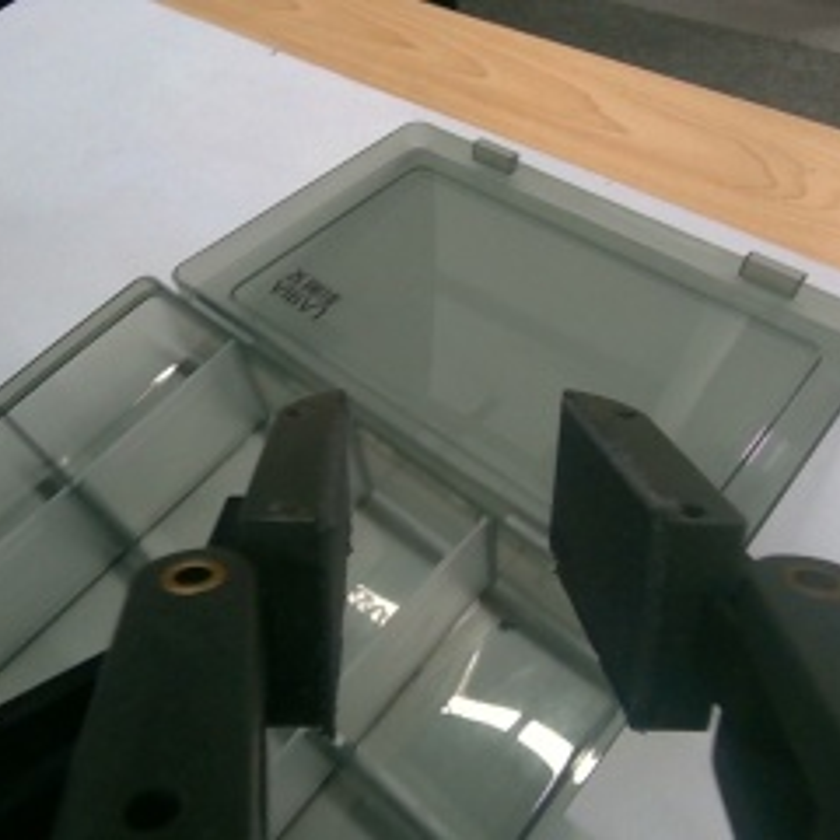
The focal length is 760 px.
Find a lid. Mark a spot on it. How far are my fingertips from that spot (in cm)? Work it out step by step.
Where the fingertips would meet: at (443, 463), depth ~ 11.2 cm
Lid: at (453, 285), depth ~ 28.6 cm
Forward = object depth - fingertip depth = 28.6 - 11.2 = 17.4 cm
Right of the fingertips ~ 1.7 cm
Down from the fingertips ~ -5.7 cm
Total distance = sqrt(forward**2 + right**2 + down**2) = sqrt(17.4**2 + 1.7**2 + (-5.7)**2) = 18.4 cm
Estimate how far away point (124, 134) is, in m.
0.375
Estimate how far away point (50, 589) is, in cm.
22.6
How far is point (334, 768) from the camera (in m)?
0.195
